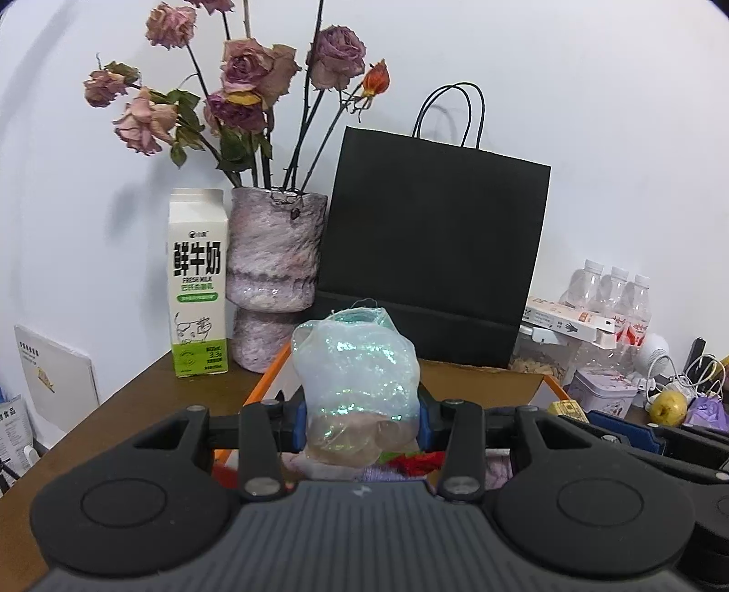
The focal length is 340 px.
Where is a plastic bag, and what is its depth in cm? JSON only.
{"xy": [358, 370], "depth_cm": 12.0}
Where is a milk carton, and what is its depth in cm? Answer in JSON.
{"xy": [198, 221], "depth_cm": 35.0}
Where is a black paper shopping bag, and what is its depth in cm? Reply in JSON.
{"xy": [433, 229], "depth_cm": 37.6}
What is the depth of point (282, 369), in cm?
33.5
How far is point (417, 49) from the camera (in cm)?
40.8
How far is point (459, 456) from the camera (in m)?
0.072
